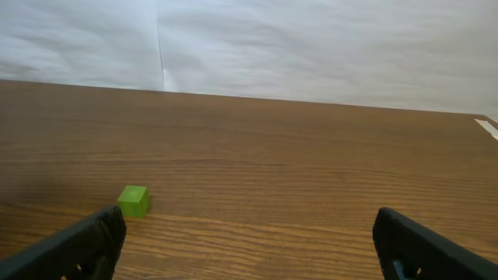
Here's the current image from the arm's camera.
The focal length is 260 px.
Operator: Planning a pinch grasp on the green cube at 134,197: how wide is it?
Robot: 3.6 centimetres
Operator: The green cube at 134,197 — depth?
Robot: 30.5 centimetres
